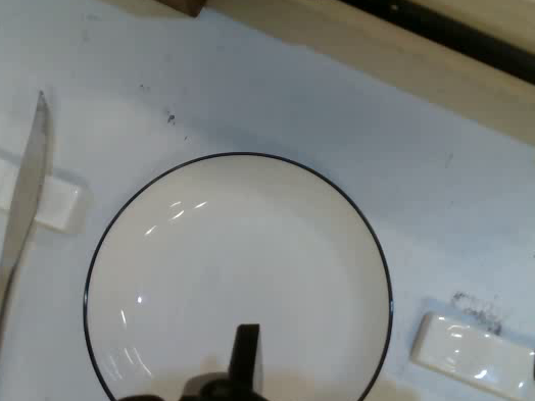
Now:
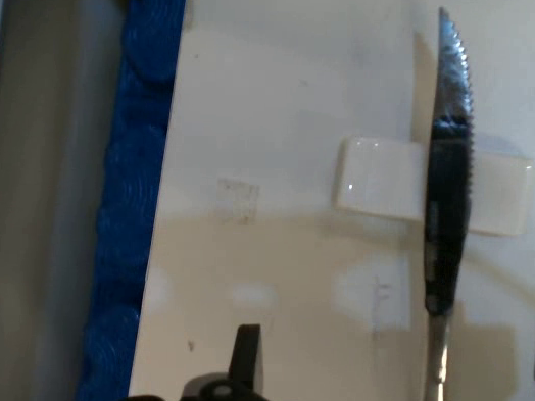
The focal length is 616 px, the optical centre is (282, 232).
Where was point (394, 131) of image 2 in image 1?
[18, 161]
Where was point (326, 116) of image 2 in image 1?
out of view
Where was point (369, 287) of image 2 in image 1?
out of view
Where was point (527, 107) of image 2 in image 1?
[92, 160]
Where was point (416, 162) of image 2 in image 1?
[14, 177]
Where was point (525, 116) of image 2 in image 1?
[90, 165]
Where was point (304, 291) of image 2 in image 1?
out of view
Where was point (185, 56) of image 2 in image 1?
out of view
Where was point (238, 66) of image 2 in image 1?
out of view
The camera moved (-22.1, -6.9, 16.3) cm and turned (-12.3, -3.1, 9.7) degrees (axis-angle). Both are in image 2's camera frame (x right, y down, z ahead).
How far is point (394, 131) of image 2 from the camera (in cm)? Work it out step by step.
Match in image 1: (18, 161)
Lens distortion: small
With the camera's turn undone = (18, 161) rotated by (12.3, 3.1, -9.7) degrees = (27, 70)
Parallax in x = 27 - 394 = -367 px
Pixels from centre = 27 - 282 = -255 px
Depth = (focal length * move right - pixels from centre * move ahead) / parallax = (616 * (-22.1) - (-255) * 16.3) / (-367) = (-13613.6 - (-4156.5)) / (-367) = -9457.1 / (-367) = 25.8 cm
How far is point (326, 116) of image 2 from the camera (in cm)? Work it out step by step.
Match in image 1: out of view, so can't triangulate
Depth ≈ 26.7 cm
